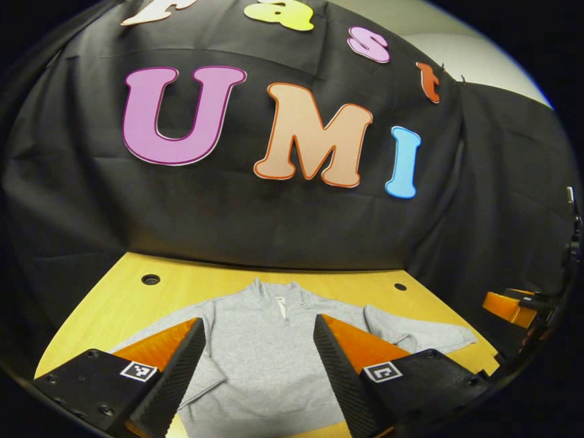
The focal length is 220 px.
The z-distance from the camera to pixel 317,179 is 578 mm.
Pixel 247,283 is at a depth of 543 mm.
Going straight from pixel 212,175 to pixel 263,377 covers 505 mm.
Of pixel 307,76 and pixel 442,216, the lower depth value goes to pixel 307,76.
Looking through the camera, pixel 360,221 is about 665 mm away.
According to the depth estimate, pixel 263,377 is 273 mm from the camera.
